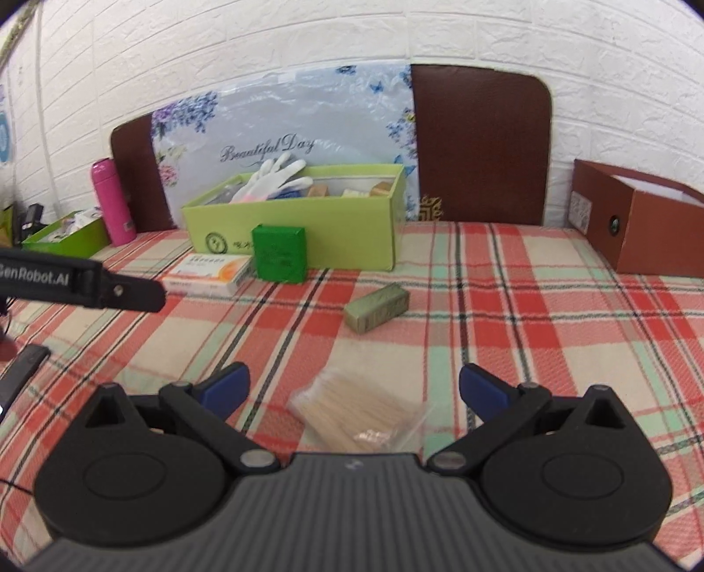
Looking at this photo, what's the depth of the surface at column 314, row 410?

21.8 cm

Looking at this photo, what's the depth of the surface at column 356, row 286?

34.9 cm

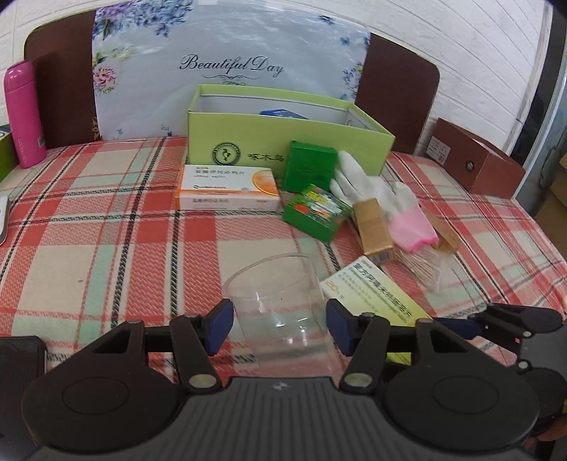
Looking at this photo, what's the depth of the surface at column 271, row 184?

30.2 cm

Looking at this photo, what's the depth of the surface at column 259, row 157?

31.9 cm

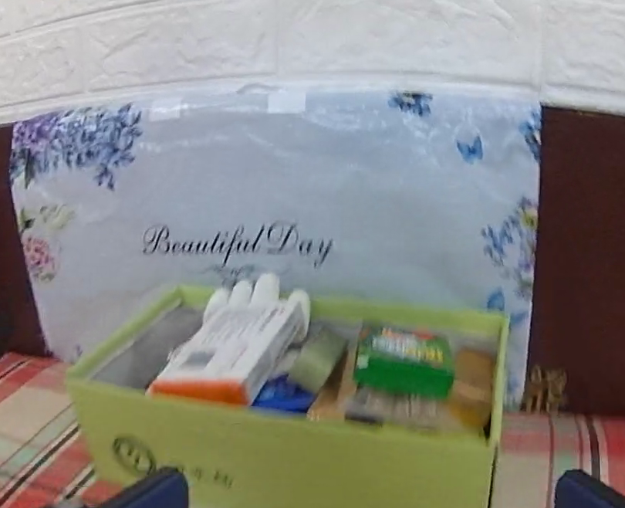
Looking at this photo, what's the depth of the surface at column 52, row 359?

57.2 cm

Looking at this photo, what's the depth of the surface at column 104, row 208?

49.6 cm

